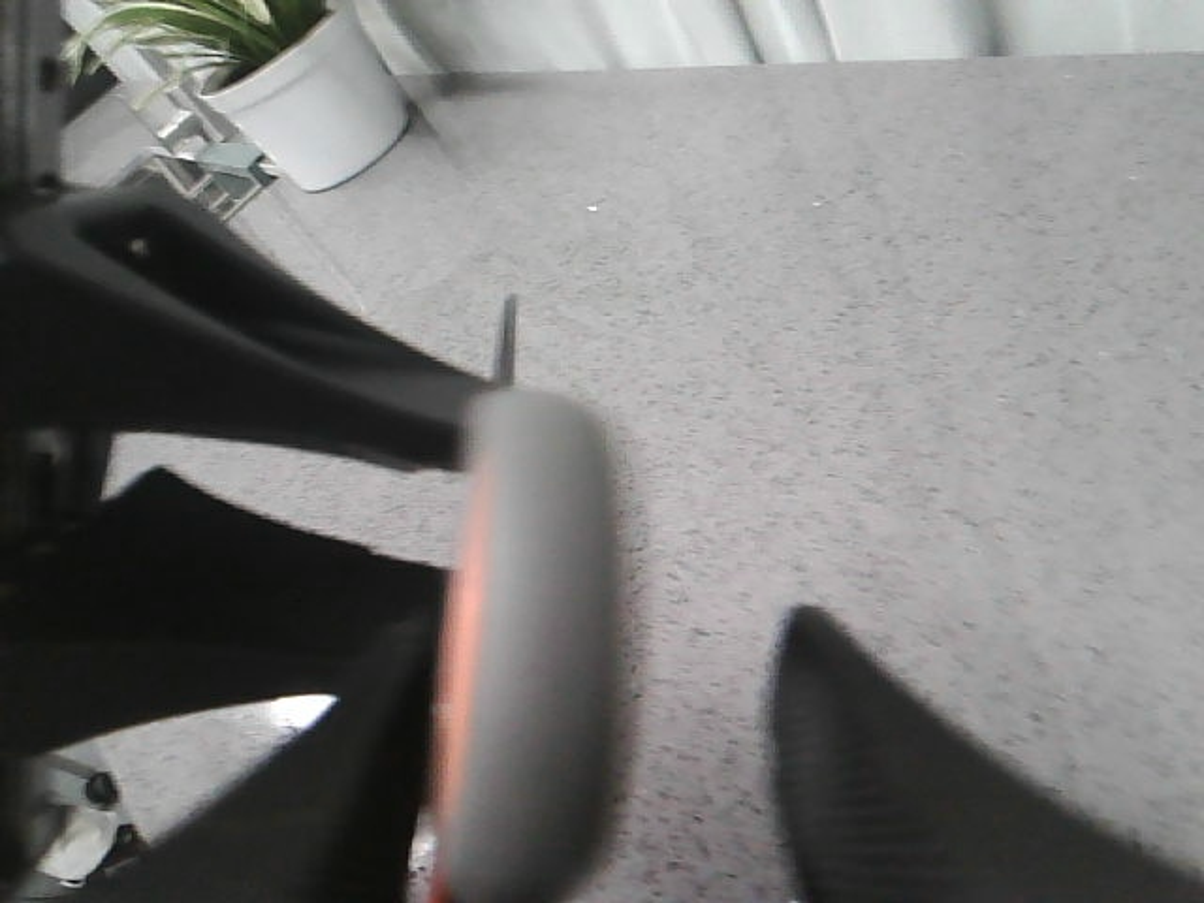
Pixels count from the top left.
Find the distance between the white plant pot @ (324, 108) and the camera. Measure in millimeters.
I'd estimate 910 millimeters.
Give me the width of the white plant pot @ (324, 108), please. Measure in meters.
0.147 meters or so.
